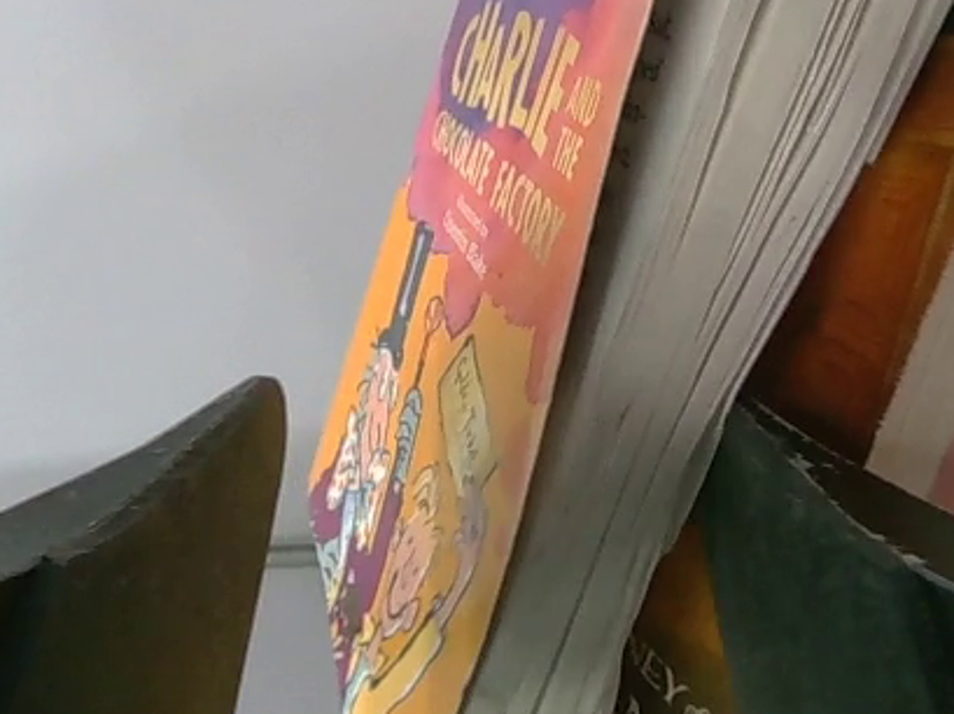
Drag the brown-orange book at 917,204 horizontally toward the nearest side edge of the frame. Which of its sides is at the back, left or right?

Left.

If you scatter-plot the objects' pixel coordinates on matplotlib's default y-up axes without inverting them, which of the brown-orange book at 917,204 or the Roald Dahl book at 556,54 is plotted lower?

The Roald Dahl book.

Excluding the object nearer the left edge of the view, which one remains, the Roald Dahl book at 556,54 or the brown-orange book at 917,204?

The brown-orange book.

